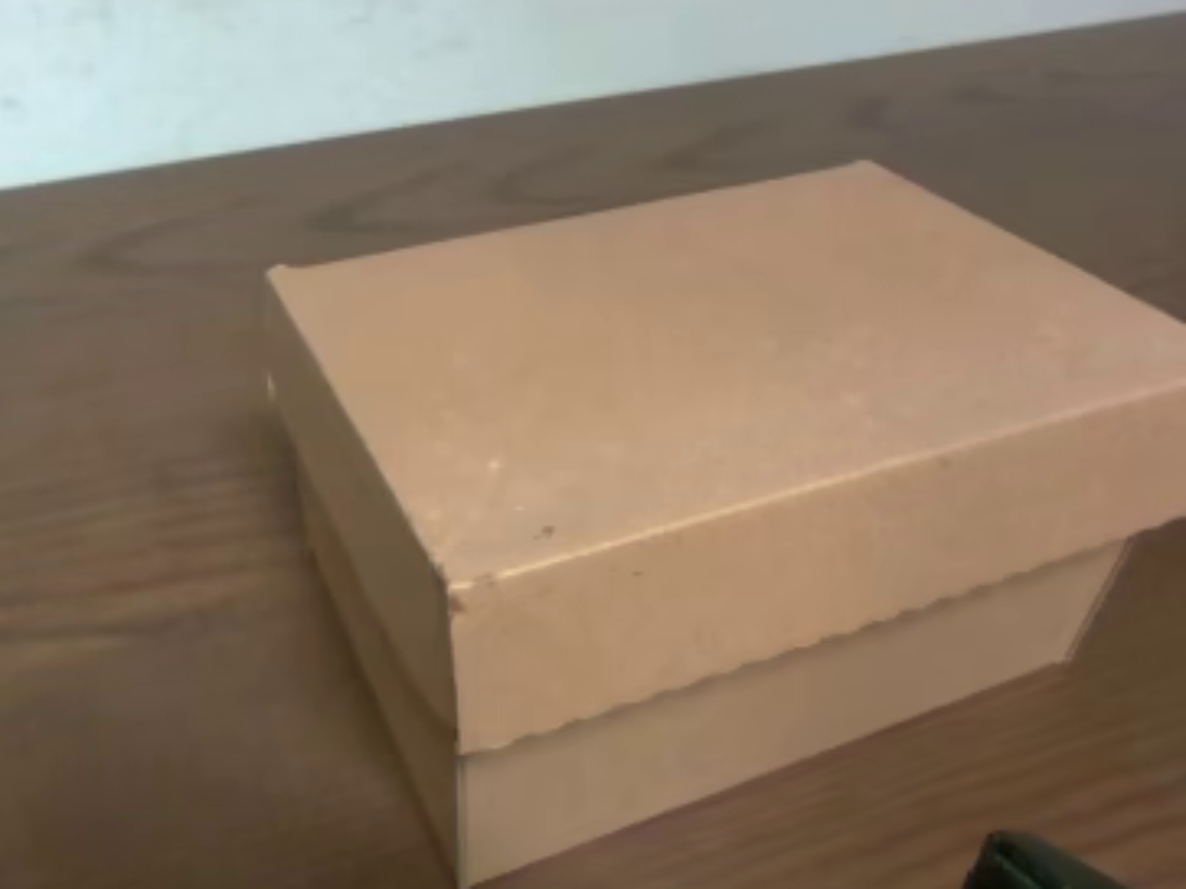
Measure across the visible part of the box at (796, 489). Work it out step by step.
True size ~ 15.9 cm
Edges: (685, 196), (885, 724)
Size in the image = sqrt((885 - 685)**2 + (724 - 196)**2) = 565 px
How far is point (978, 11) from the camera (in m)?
0.730
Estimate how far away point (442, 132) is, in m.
0.617
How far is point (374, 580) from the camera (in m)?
0.237
